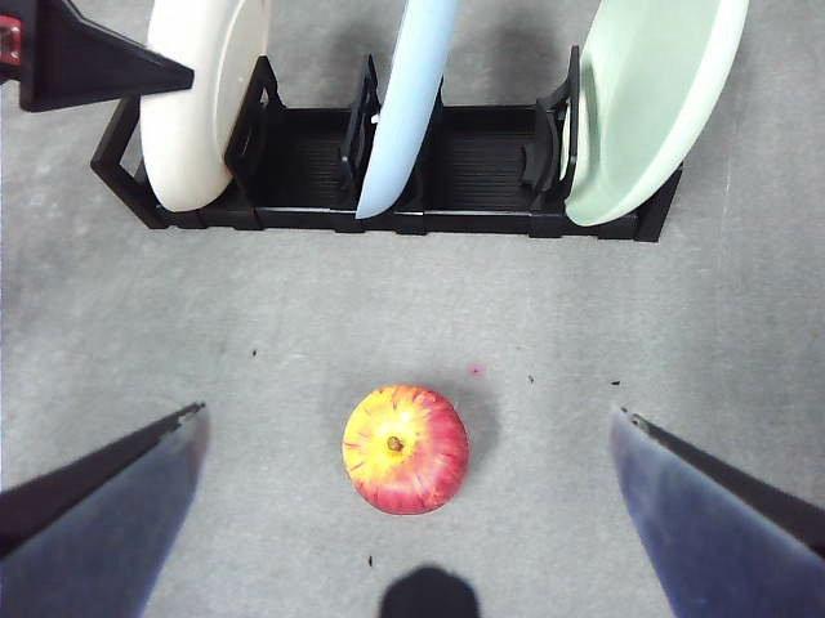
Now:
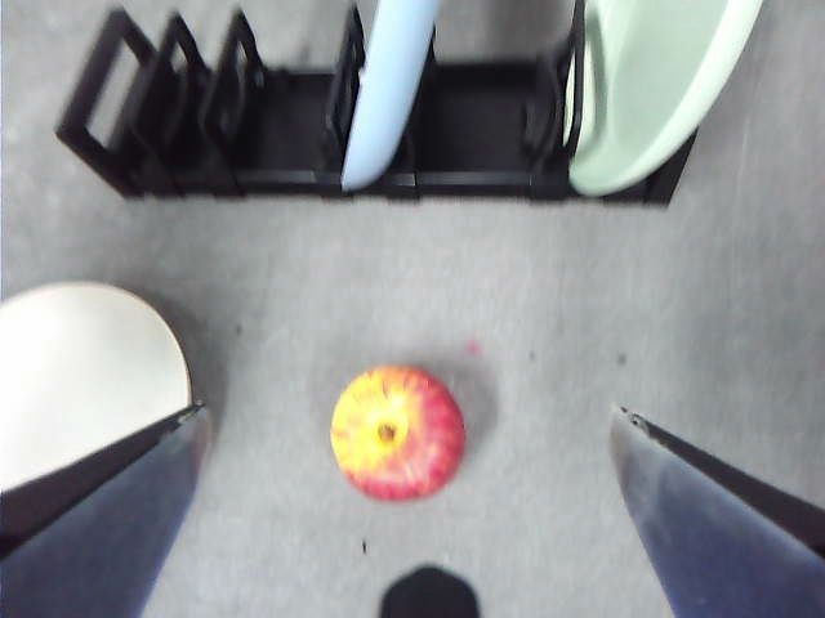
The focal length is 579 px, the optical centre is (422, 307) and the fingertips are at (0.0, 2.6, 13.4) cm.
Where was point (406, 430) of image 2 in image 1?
[413, 442]
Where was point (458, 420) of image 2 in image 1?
[462, 435]
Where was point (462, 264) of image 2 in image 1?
[465, 293]
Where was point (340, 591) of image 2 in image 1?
[347, 604]
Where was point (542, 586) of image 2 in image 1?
[541, 599]
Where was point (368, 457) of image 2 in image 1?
[377, 467]
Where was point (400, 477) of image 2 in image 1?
[408, 486]
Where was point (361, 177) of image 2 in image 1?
[374, 208]
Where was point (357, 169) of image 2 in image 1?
[371, 200]
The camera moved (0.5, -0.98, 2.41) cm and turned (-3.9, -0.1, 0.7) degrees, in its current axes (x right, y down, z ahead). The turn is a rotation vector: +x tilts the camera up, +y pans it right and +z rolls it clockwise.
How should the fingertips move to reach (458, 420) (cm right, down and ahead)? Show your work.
Match in image 1: (462, 435)
Lens distortion: small
Without the rotation = (462, 435) rotated by (3.9, 0.1, -0.7) degrees = (464, 394)
Shift in y = 394 − 420 = -26 px
Pixels from centre = 394 − 307 = 87 px
Depth = (focal length × move down − pixels from centre × move ahead) / shift = (579 × (-0.98) − 87 × 2.41) / (-26) = (-567.42 − 209.67) / (-26) = -777.09 / (-26) = 29.9 cm
Right of the camera = (x − centre x) × depth / focal length = (458 − 422) × 29.9 / 579 = 1.9 cm
Down from the camera = (y − centre y) × depth / focal length = (420 − 307) × 29.9 / 579 = 5.8 cm
From the fingertips = (right, down, depth) − fingertips = (1.9, 5.8, 29.9) − (0.0, 2.6, 13.4) = (1.9, 3.2, 16.5) cm
Is that point where the fingertips would close? no
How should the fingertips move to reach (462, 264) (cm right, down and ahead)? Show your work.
Match in image 1: (465, 293)
Lens distortion: small
Without the rotation = (465, 293) rotated by (3.9, 0.1, -0.7) degrees = (466, 253)
Shift in y = 253 − 264 = -11 px
Pixels from centre = 253 − 307 = -54 px
Depth = (focal length × move down − pixels from centre × move ahead) / shift = (579 × (-0.98) − (-54) × 2.41) / (-11) = (-567.42 − (-130.14)) / (-11) = -437.28 / (-11) = 39.8 cm
Right of the camera = (x − centre x) × depth / focal length = (462 − 422) × 39.8 / 579 = 2.7 cm
Down from the camera = (y − centre y) × depth / focal length = (264 − 307) × 39.8 / 579 = -3.0 cm
From the fingertips = (right, down, depth) − fingertips = (2.7, -3.0, 39.8) − (0.0, 2.6, 13.4) = (2.7, -5.6, 26.4) cm
Is that point where the fingertips would close? no
